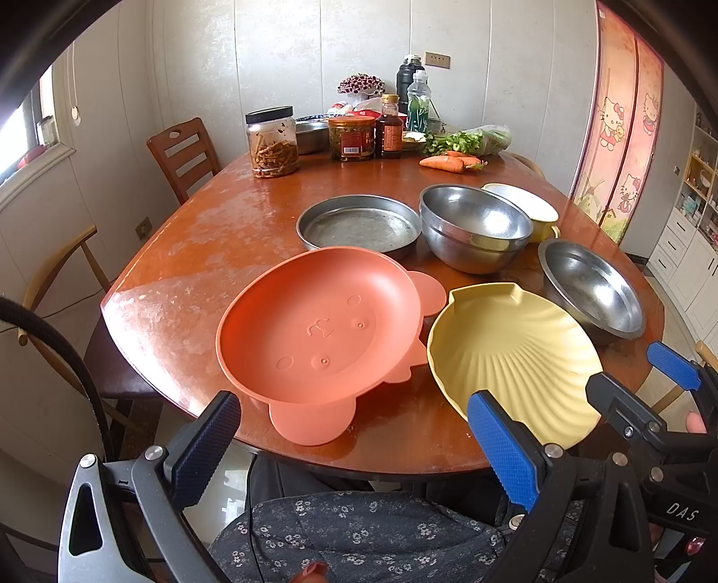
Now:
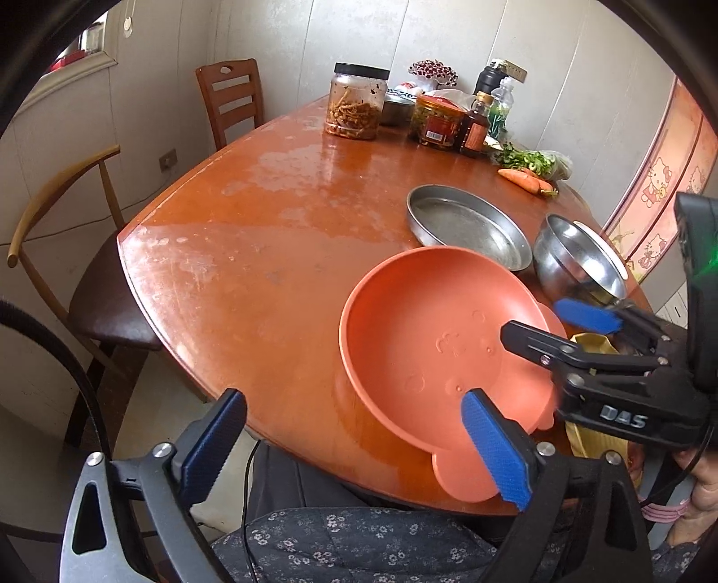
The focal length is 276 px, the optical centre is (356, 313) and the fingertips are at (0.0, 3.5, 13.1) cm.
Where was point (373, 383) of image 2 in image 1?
[245, 370]
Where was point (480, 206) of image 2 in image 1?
[377, 203]
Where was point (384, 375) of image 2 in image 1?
[258, 363]
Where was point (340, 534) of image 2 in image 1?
[306, 517]
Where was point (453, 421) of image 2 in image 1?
[315, 386]
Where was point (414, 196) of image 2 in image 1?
[309, 215]
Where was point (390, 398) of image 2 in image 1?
[260, 378]
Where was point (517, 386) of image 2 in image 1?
[383, 350]
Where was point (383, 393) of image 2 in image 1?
[254, 376]
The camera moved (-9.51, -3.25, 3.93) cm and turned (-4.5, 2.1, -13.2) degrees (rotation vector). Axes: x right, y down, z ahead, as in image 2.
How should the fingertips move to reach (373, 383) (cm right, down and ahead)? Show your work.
Match in image 1: (245, 370)
Lens distortion: too large to triangulate
Estimated depth ≈ 13.5 cm
Right of the camera = (x - centre x) · depth / focal length = (373 - 356) · 13.5 / 276 = 0.8 cm
Down from the camera = (y - centre y) · depth / focal length = (383 - 313) · 13.5 / 276 = 3.4 cm
Offset = (right, down, depth) - fingertips = (0.8, 3.4, 13.5) - (0.0, 3.5, 13.1) = (0.8, -0.1, 0.4) cm
If I closed now, would that point be between the fingertips? yes
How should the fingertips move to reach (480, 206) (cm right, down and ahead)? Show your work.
Match in image 1: (377, 203)
Lens distortion: too large to triangulate
Estimated depth ≈ 28.3 cm
Right of the camera ≈ 14.6 cm
Down from the camera ≈ -12.5 cm
Offset = (right, down, depth) - fingertips = (14.6, -12.5, 28.3) - (0.0, 3.5, 13.1) = (14.6, -16.0, 15.2) cm
If I closed now, would that point be between the fingertips? no
